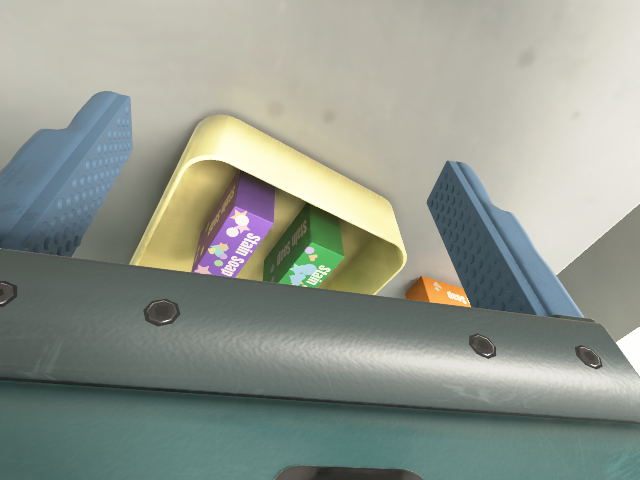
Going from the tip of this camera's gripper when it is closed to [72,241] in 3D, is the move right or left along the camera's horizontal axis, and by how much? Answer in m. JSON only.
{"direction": "left", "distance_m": 0.051}

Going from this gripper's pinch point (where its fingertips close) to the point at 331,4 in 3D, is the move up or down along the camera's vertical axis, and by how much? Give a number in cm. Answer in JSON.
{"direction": "up", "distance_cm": 13.2}

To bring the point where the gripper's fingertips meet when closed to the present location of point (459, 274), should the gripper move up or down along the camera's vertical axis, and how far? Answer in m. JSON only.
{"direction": "down", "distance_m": 0.042}

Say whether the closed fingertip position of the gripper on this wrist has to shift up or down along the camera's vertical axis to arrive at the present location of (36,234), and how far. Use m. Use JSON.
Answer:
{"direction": "down", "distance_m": 0.029}

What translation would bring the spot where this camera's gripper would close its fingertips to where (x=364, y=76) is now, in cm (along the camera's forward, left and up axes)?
(17.2, -4.3, 9.6)

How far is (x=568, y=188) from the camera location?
40.5 centimetres

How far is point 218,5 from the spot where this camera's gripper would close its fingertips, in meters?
0.196

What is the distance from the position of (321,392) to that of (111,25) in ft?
1.056

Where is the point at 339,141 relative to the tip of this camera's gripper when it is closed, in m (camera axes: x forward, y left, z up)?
(0.208, -0.026, 0.054)

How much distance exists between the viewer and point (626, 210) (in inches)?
16.84

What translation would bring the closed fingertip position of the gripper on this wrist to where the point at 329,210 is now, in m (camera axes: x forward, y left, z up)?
(0.168, -0.016, -0.008)

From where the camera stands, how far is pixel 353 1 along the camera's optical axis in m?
0.287

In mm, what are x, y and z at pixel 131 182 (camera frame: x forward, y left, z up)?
(372, 168, 51)

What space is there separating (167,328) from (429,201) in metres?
0.125

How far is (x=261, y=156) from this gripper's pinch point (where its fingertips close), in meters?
0.171

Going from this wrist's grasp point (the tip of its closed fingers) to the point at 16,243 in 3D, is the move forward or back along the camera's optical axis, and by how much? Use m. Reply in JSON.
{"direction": "back", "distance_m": 0.072}

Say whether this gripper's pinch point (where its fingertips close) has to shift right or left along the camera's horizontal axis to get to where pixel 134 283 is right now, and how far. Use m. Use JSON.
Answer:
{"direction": "left", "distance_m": 0.018}

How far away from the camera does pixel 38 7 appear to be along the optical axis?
0.279 m

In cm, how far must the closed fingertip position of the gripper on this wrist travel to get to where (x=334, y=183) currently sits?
20.5

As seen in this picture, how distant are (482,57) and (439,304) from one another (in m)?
0.304
